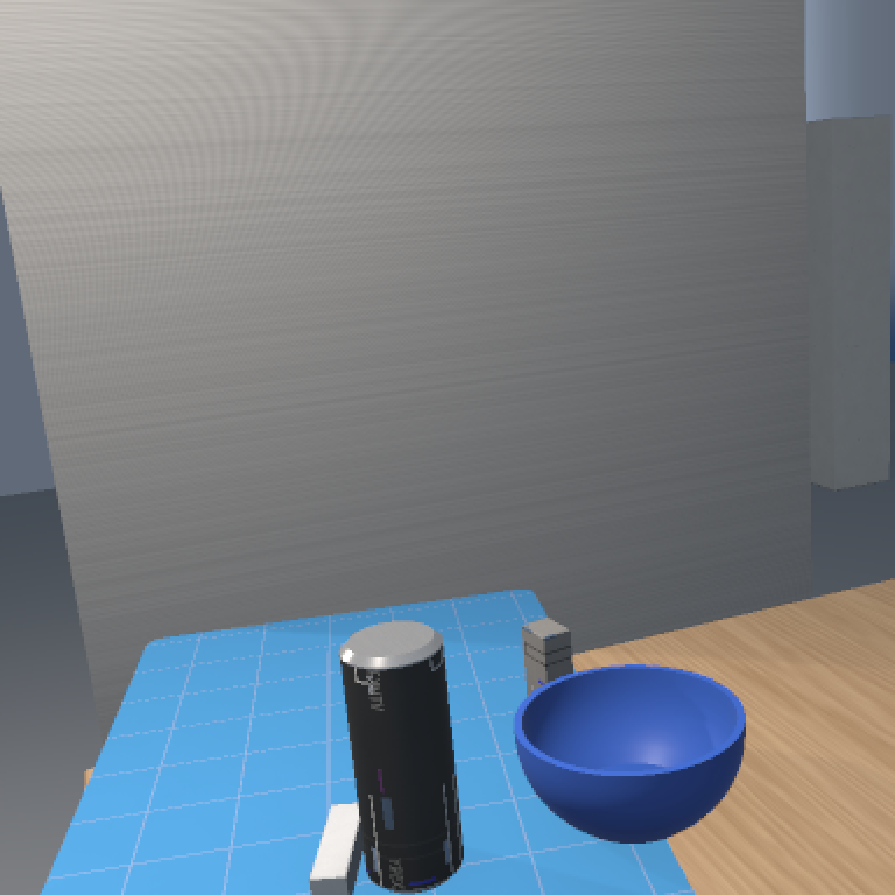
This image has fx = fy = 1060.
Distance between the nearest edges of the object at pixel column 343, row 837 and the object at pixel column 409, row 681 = 0.5 cm
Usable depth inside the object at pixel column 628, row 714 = 5.3 cm
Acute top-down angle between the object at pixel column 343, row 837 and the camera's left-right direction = 87°
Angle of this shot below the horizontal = 13°
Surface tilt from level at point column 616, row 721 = 64°
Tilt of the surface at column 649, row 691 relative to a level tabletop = 82°
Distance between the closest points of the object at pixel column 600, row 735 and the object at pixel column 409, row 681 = 3.8 cm
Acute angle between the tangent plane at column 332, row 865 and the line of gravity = 88°
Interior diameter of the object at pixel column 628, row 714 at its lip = 12.2 cm
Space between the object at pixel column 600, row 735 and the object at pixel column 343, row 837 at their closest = 9.3 cm
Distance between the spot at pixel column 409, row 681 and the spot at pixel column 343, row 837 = 11.5 cm
